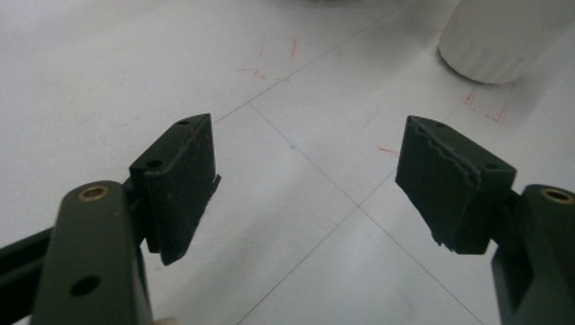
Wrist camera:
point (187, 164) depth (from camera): 86 mm.
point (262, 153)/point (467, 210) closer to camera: Point (467, 210).
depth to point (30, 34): 202 mm.
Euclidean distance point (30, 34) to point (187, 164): 208 mm.
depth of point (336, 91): 197 mm.
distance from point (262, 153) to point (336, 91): 69 mm.
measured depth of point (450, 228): 84 mm.
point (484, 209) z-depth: 77 mm.
